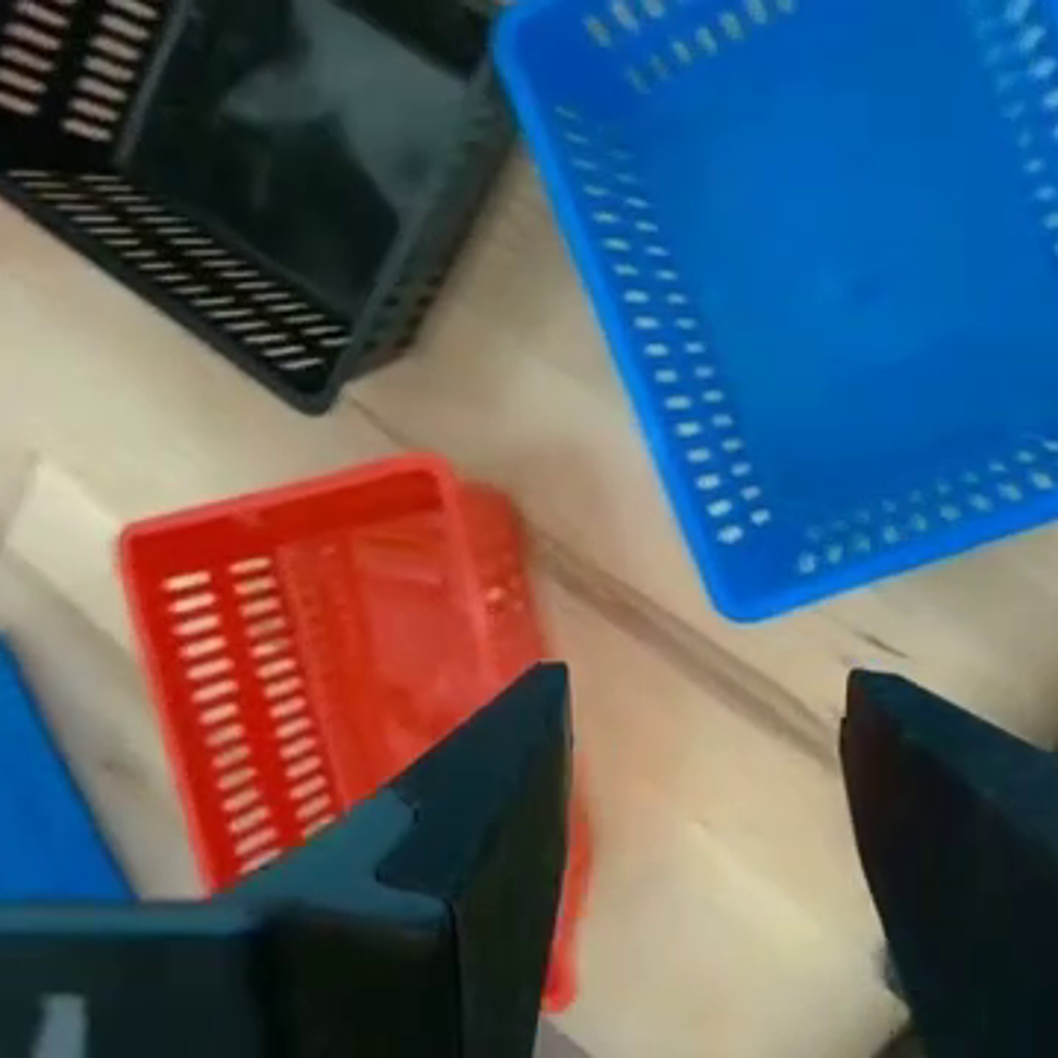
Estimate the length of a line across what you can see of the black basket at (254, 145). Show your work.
Actual size ~ 13.6 cm
Opposite edges: (19, 207), (477, 207)
Size in pixels = 477 - 19 = 458 px
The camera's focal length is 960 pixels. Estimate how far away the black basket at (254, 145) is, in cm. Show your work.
Depth = focal length * actual size / size in pixels = 960 * 13.6 / 458 = 28.5 cm
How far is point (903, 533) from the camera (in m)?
0.227
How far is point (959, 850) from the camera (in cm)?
7.7
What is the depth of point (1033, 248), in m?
0.249
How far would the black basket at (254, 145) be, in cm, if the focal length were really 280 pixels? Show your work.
Depth = focal length * actual size / size in pixels = 280 * 13.6 / 458 = 8.3 cm
